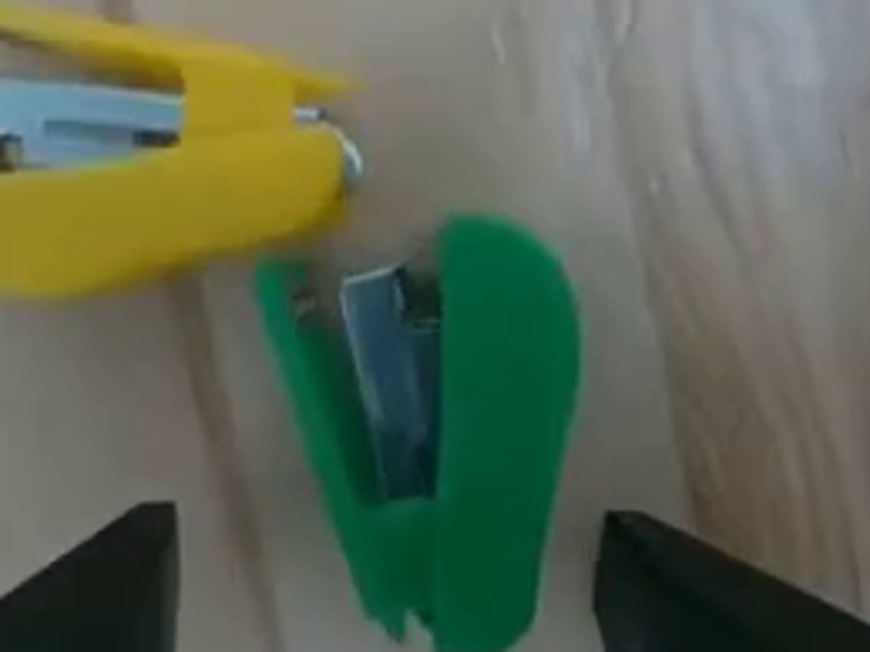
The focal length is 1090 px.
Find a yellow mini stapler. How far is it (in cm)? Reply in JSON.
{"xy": [166, 163], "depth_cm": 9.7}
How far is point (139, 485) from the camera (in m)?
0.12
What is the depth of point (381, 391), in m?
0.10
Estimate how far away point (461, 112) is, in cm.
10.6
